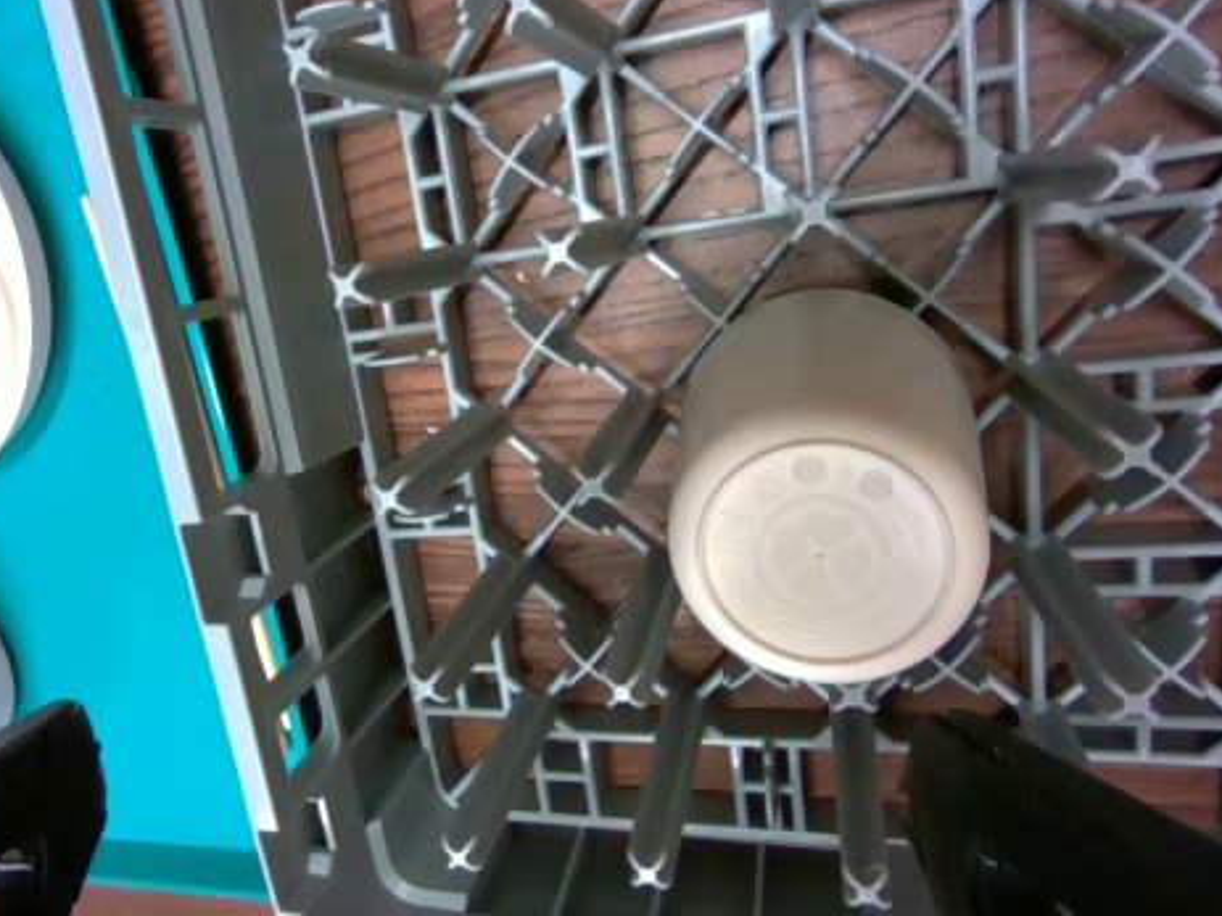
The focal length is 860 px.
What width must the gripper clear to close on the small white cup at (832, 494) in cm?
5.3 centimetres.

